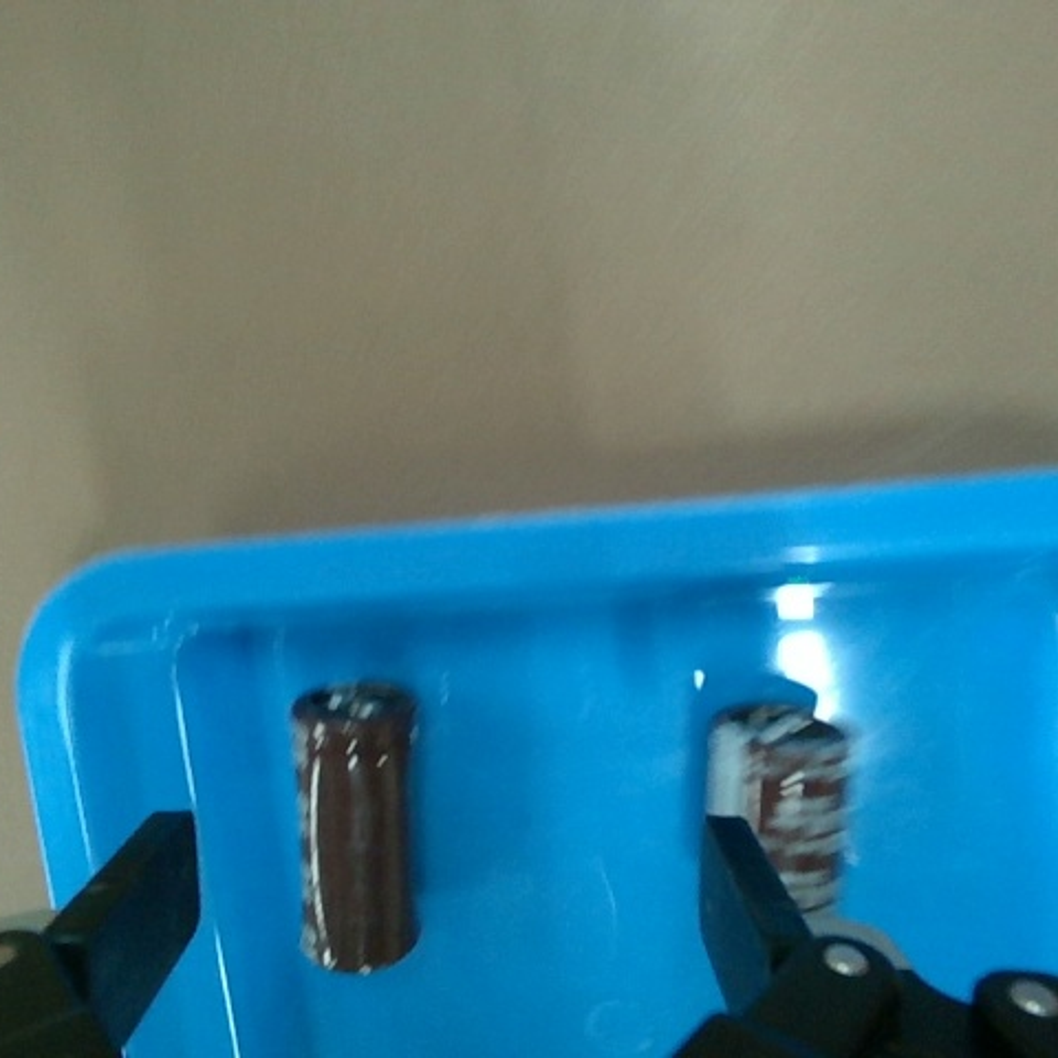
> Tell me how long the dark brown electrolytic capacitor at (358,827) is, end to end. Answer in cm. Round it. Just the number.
7
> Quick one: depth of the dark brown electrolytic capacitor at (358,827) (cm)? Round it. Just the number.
19
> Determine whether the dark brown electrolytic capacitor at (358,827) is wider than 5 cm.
no
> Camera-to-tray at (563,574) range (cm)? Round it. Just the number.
17
